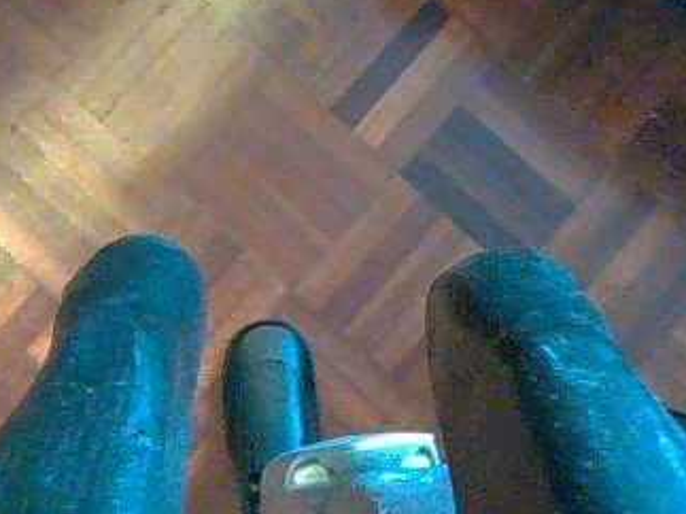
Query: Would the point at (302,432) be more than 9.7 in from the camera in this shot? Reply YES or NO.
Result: YES
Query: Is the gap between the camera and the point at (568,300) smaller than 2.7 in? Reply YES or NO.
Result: NO
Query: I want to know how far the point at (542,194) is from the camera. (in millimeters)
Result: 692 mm
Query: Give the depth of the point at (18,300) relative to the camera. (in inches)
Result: 24.9 in
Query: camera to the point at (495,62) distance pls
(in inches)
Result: 27.0 in
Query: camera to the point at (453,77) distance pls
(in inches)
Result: 26.9 in
